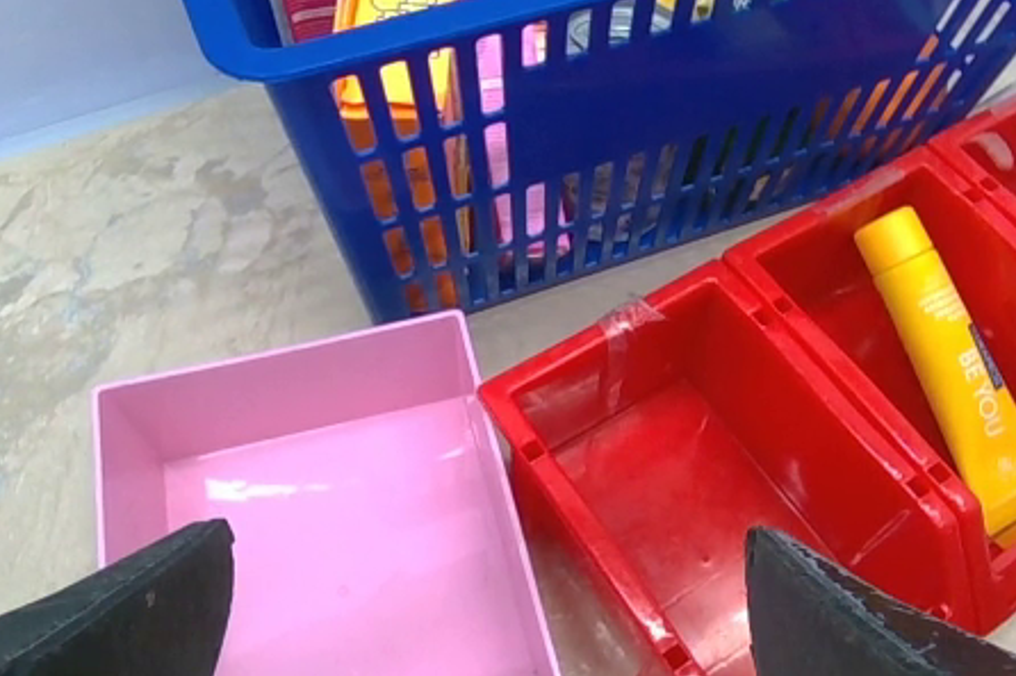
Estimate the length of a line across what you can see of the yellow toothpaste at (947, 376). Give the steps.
True span: about 3.1 cm
Edges: (923, 389), (989, 356)
Span in pixels = sqrt((989 - 923)^2 + (389 - 356)^2) = 74 px
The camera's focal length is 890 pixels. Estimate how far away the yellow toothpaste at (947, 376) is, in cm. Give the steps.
Distance = focal length * true span / span in pixels = 890 * 3.1 / 74 = 37.3 cm
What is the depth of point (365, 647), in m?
0.366
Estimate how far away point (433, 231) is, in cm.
37.2
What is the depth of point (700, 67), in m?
0.349
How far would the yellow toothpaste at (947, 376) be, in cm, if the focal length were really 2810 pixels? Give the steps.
Distance = focal length * true span / span in pixels = 2810 * 3.1 / 74 = 117.7 cm
